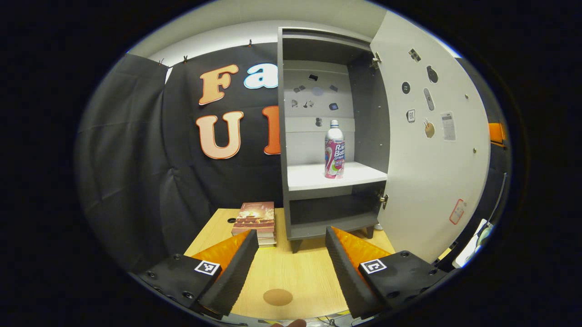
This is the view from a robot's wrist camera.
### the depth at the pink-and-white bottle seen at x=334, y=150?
~43.4 cm

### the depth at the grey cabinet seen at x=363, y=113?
~56.5 cm

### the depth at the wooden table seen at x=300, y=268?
~41.6 cm

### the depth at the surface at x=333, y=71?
~61.0 cm

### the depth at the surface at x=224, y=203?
~94.6 cm

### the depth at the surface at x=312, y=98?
~64.6 cm

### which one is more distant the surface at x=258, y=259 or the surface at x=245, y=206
the surface at x=245, y=206

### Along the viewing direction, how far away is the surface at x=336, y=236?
~12.3 cm

